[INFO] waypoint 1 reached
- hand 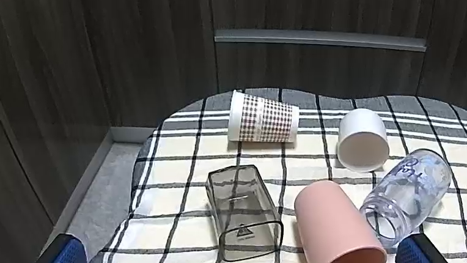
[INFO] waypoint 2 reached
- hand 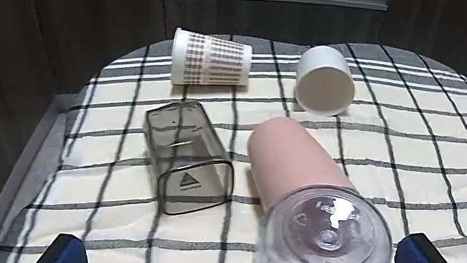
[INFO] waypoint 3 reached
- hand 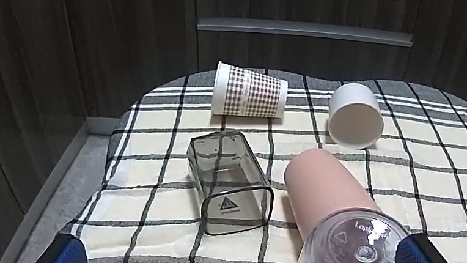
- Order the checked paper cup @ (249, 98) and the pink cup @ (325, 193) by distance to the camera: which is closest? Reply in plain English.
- The nearer one is the pink cup.
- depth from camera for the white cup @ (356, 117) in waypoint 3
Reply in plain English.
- Approximately 17.1 inches.
